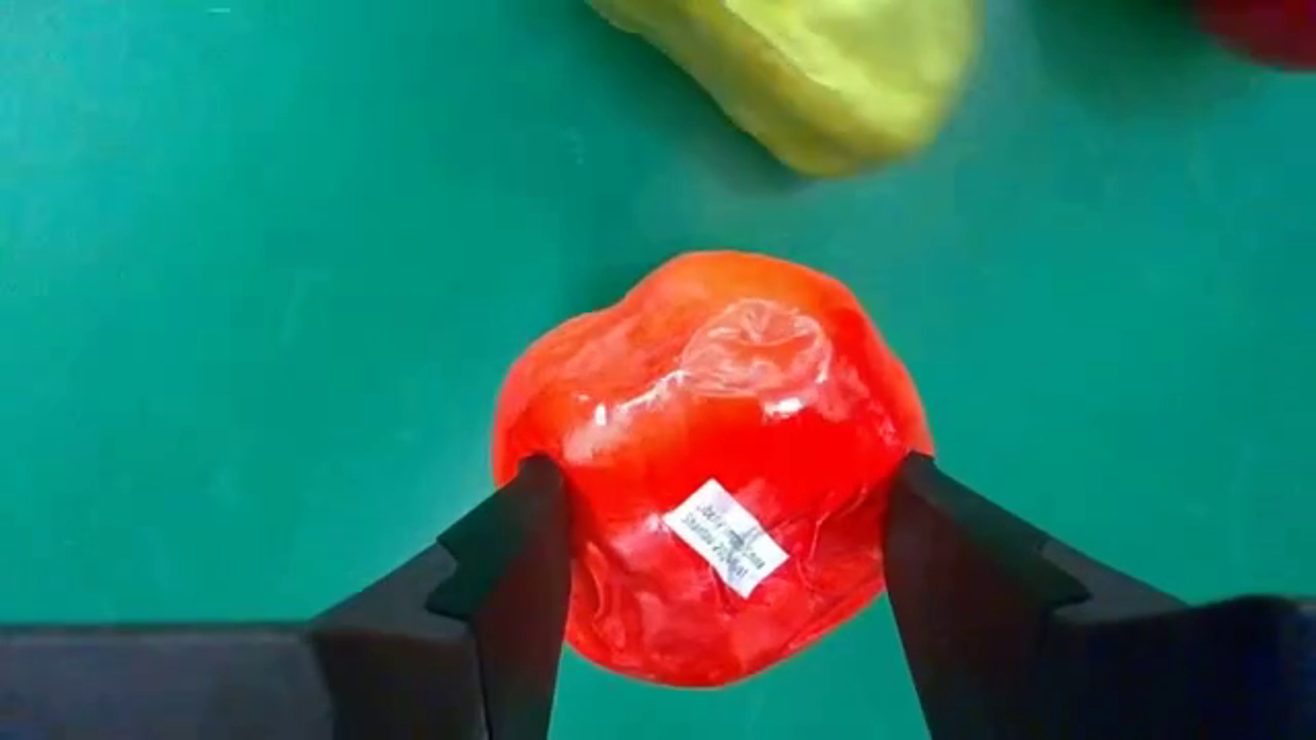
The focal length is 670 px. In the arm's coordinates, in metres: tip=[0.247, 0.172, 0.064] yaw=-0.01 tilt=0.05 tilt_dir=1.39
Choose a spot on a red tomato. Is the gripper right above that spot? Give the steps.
Red tomato: pixel (728, 381)
Going straight down, the gripper lands at: (724, 492)
Gap right in the image: about -0.001 m
Gap up in the image: about 0.022 m
Image right, in the arm's axes = (cos(yaw), sin(yaw)) = (cos(-0.01), sin(-0.01)) = (1.000, -0.010)
Image up, in the arm's axes = (-sin(yaw), cos(yaw)) = (0.010, 1.000)
Move = gap right * image right + gap up * image up = -0.001 * (1.000, -0.010) + 0.022 * (0.010, 1.000) = (-0.001, 0.022) m
Target = tip + move = (0.247, 0.172) + (-0.001, 0.022) = (0.246, 0.194) m
Distance to move = sqrt((-0.001)^2 + 0.022^2) = 0.022 m
Lined up (within 0.02 m)? 0.022 >= 0.02, so no
